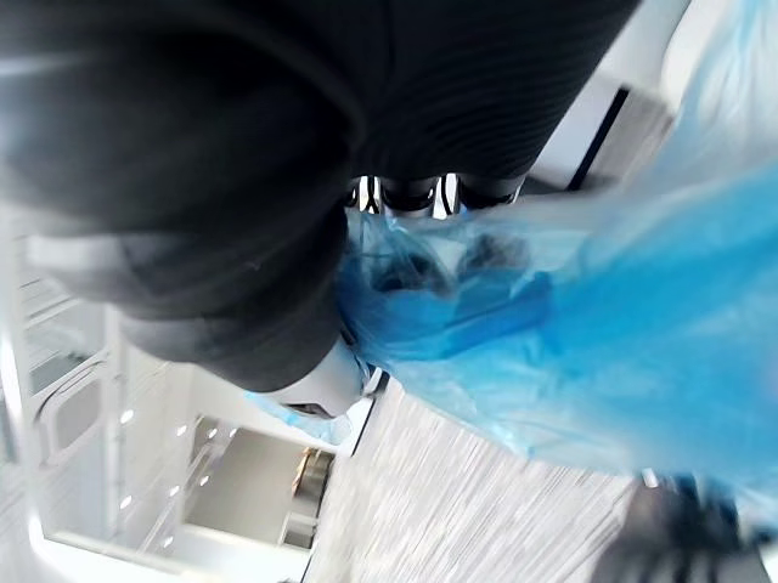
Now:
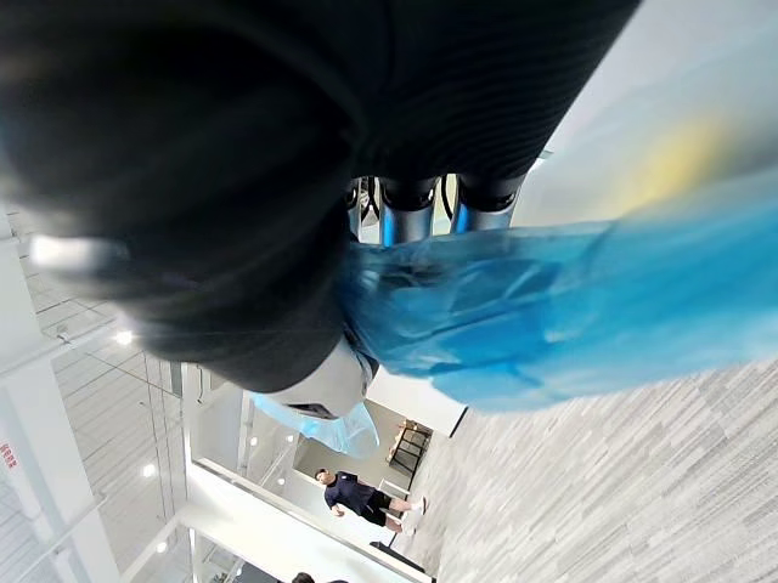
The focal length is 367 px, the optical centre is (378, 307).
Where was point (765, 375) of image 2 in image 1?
hidden
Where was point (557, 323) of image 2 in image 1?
moved
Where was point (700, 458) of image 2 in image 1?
hidden
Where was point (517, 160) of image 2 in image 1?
on the gripper
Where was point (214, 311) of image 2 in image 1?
on the gripper
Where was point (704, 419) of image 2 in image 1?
hidden
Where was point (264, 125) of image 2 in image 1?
on the gripper
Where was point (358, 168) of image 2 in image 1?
on the gripper
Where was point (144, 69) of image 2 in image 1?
on the gripper
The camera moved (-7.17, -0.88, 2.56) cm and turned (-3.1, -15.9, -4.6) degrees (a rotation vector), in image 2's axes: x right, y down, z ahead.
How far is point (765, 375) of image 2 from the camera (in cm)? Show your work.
Same point in image 1: hidden, so can't triangulate
Estimated depth: about 90.0 cm
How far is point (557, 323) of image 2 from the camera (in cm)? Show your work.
Same point in image 1: it moved, so can't triangulate
Estimated depth: about 6.1 cm
